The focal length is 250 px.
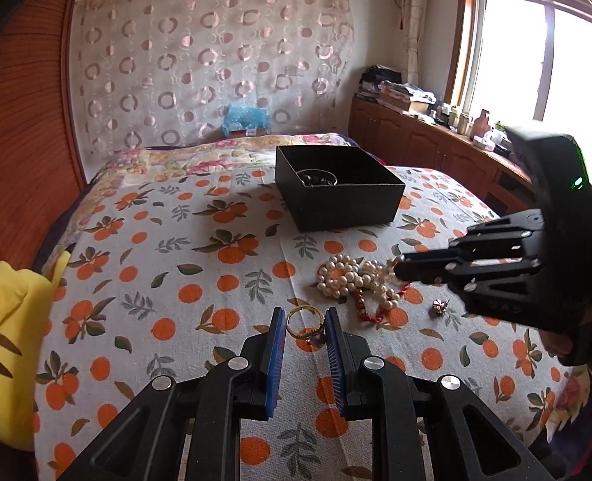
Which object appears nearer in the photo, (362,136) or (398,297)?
(398,297)

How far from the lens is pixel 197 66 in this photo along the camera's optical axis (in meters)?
1.491

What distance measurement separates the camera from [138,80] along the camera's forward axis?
53.62 inches

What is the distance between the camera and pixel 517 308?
88 millimetres

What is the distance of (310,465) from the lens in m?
0.106

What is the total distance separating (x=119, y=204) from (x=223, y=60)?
1.860 m

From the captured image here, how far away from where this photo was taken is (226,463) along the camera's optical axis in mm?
39

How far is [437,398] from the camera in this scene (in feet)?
0.191

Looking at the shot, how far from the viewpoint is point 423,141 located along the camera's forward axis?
1.461 meters

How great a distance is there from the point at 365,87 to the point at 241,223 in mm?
2249

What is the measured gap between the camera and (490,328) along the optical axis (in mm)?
185

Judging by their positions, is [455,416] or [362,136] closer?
[455,416]

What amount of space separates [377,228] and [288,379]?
0.688 ft

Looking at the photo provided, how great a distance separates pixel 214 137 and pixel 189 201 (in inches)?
73.80

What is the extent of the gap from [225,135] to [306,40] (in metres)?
1.052

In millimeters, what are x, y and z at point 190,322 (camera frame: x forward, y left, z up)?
(179, 84, -64)

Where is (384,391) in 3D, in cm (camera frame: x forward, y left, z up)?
(6.2, -2.6, -4.4)

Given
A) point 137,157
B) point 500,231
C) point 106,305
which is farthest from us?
point 137,157

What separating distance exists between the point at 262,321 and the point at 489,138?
1.652 metres

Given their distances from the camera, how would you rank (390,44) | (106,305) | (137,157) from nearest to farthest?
(106,305) < (137,157) < (390,44)

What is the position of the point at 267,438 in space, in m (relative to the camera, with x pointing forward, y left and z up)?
(0.119, 0.019, -0.120)

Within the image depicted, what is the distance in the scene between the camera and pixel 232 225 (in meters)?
0.277

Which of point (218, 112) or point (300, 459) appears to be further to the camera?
point (218, 112)
